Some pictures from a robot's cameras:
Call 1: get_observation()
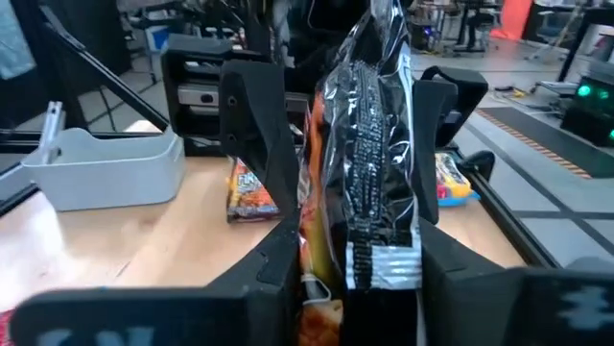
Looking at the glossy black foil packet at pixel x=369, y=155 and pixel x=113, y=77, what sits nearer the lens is the glossy black foil packet at pixel x=369, y=155.
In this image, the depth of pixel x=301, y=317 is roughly 74 millimeters.
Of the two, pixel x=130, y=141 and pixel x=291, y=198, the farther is pixel x=130, y=141.
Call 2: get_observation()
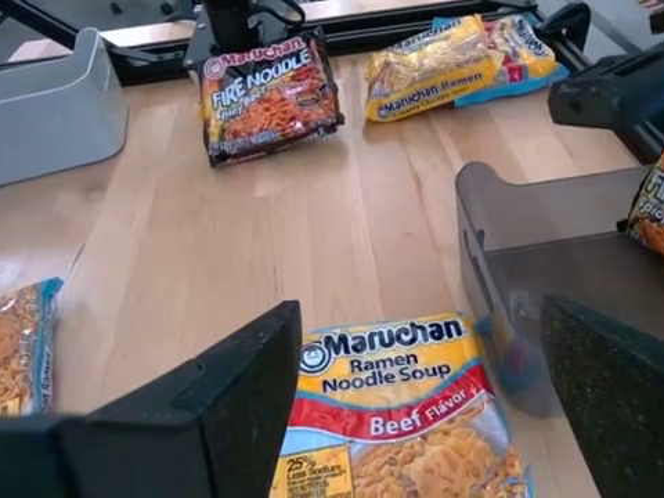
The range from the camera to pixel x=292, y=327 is 96 millimeters.
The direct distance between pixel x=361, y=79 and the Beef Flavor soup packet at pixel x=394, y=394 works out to 388 millimeters.
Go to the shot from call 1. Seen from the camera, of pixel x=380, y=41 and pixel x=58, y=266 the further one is pixel x=58, y=266.
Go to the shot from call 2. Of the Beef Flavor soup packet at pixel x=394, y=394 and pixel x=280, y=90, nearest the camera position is the Beef Flavor soup packet at pixel x=394, y=394.
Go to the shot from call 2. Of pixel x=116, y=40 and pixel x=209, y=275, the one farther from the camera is pixel x=116, y=40.
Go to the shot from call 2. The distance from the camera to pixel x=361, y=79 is 513 millimeters.
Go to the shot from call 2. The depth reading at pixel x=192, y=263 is 361 millimeters.
